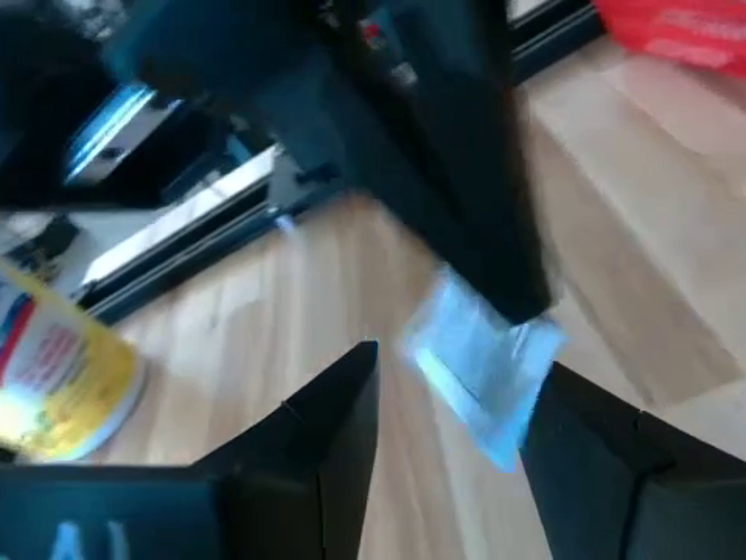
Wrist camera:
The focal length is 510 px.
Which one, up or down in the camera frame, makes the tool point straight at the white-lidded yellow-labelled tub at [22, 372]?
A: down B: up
A
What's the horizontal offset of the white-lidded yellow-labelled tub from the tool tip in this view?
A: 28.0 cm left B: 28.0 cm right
A
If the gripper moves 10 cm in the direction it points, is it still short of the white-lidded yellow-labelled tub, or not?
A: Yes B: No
A
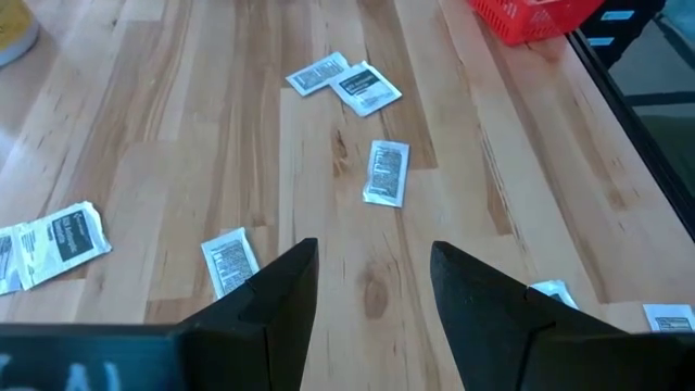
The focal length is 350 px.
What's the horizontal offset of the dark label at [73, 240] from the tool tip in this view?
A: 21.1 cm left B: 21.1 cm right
A
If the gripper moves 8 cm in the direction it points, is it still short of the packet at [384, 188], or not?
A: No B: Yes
B
